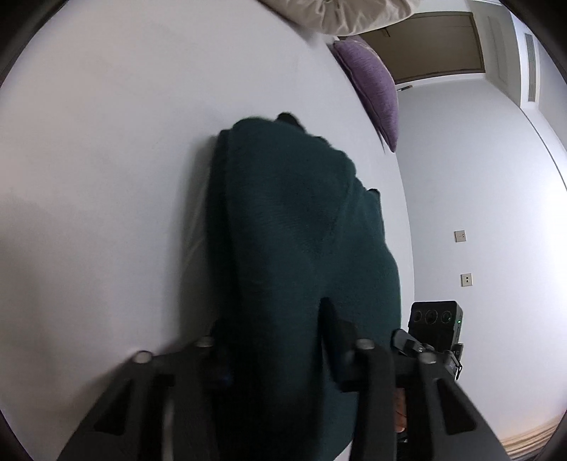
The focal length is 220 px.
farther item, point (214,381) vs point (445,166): point (445,166)
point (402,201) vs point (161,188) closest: point (161,188)
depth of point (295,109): 19.0 centimetres
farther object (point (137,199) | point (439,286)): point (439,286)
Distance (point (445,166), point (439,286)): 108.7 centimetres
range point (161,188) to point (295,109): 16.9 centimetres
